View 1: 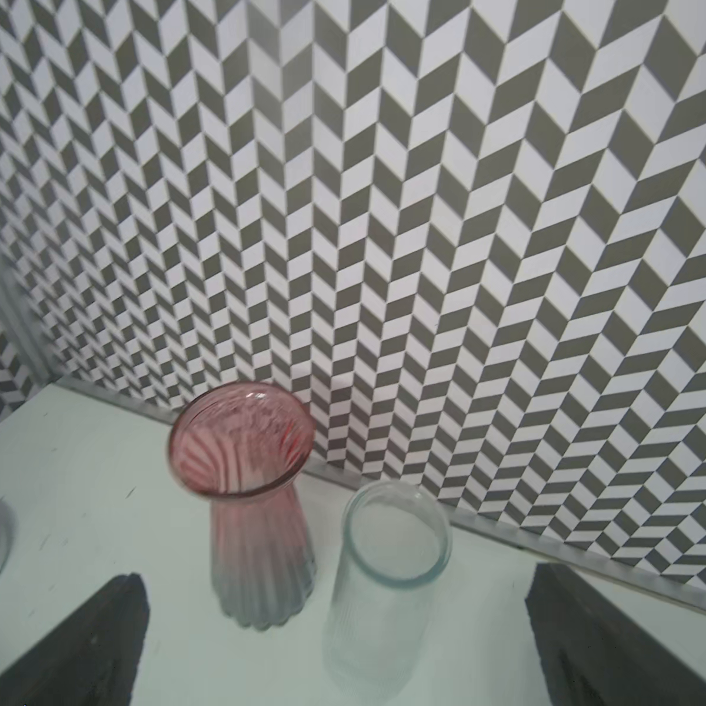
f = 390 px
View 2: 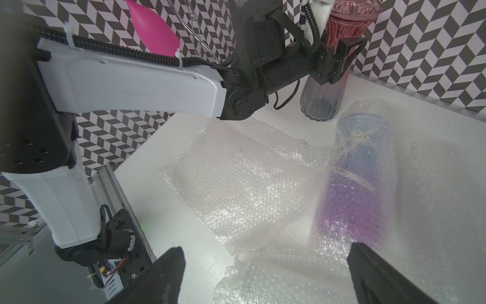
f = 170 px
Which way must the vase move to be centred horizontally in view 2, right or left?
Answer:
left
